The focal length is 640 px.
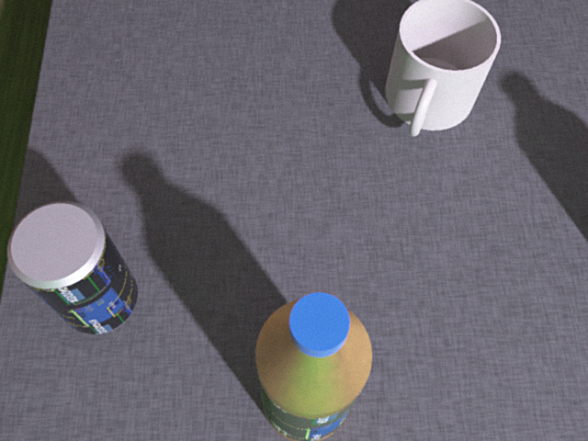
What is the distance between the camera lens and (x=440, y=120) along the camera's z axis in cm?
61.0

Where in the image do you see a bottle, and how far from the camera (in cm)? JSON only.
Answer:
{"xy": [311, 368], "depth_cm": 33.7}

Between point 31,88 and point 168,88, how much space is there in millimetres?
577

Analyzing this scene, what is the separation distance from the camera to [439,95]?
22.60 inches

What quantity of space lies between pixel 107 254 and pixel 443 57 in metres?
0.401

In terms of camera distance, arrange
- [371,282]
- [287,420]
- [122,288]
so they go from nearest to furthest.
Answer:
[287,420] < [122,288] < [371,282]

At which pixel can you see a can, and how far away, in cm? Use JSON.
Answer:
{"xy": [73, 266], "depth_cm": 42.7}

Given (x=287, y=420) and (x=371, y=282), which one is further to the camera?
(x=371, y=282)

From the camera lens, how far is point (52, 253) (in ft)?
1.414

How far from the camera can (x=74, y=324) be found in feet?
1.657

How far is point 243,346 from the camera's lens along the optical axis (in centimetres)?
52.9

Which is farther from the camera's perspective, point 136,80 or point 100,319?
point 136,80

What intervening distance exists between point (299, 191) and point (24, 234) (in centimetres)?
24.9

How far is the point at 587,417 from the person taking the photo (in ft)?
1.670

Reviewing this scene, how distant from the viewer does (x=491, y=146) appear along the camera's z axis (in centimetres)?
61.8

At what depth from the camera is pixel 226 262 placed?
1.841 feet

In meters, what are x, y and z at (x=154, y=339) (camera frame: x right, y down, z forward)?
(-0.116, 0.099, 0.530)

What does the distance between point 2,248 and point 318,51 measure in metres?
0.604

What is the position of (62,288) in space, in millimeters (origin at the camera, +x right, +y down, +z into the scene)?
(-156, 45, 426)

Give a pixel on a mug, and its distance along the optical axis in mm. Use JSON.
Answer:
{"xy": [446, 48], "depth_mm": 640}
